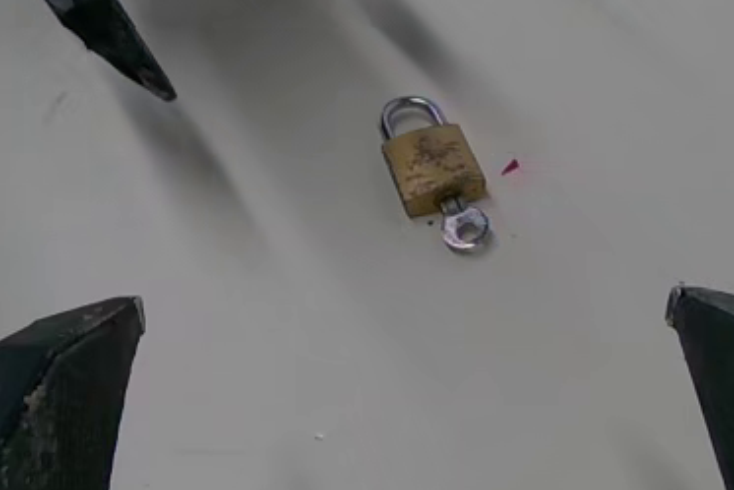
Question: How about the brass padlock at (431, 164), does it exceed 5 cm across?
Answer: No

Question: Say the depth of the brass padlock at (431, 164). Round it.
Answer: ~0.22 m

